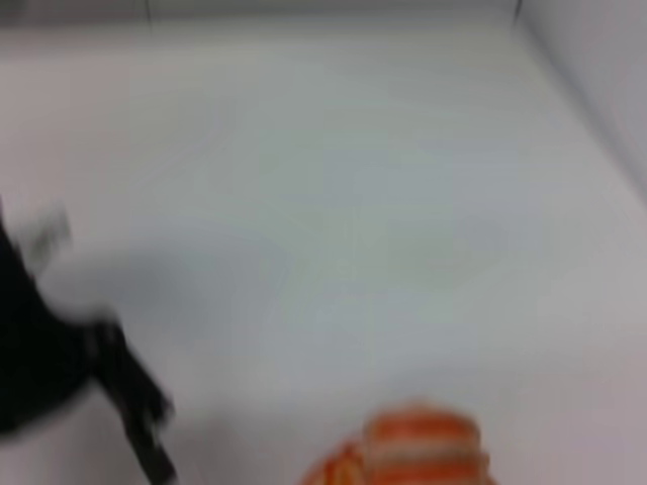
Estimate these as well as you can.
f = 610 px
> Estimate depth: the spot at pixel [312, 305]. Report lengths in m. No need to be exact. Just the number.
0.43
> What's the camera depth reading for the spot at pixel [474, 54]? Report lengths in m. No need to be exact. Just the number.
0.67
> I want to know how far the spot at pixel [296, 97] is from the camera. Report lengths in m. No need to be exact. Just the number.
0.60
> From the camera, how far is the spot at pixel [331, 113]? Report lengths in m. No need to be exact. Just the number.
0.59
> Tell me the distance from the viewpoint to the spot at pixel [398, 297]. Report lengths in m. No need to be exact. Just the number.
0.44
> What depth does the camera see the spot at pixel [89, 241] at? Report lengths in m. No need to be exact. Just the number.
0.46
> Say the depth of the spot at pixel [232, 45]. Report lengths in m. No need to be exact. Just the number.
0.67
> Can you estimate how far the spot at pixel [312, 305] is from the spot at pixel [474, 54]? Report lengths in m. No need to be exact. Just the number.
0.39
